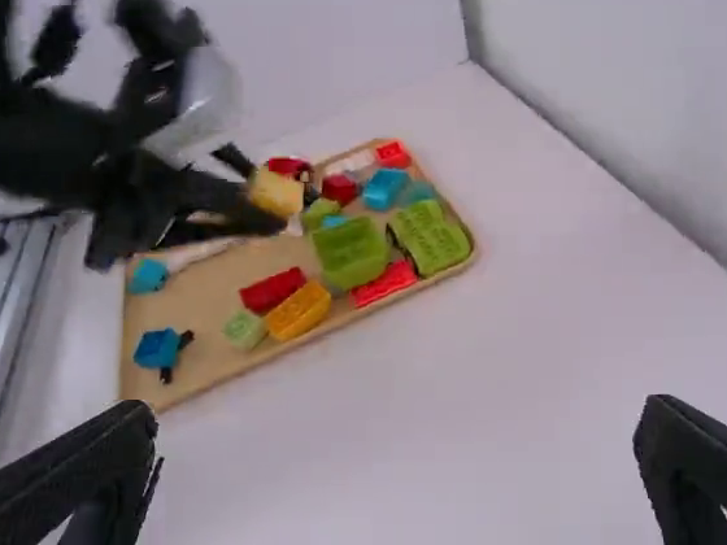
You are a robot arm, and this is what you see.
which way to nudge the arm for the light green block at pixel <244, 330>, left or right

left

Is the small yellow block at pixel <305, 308> sitting left or right of the fingertips?

left

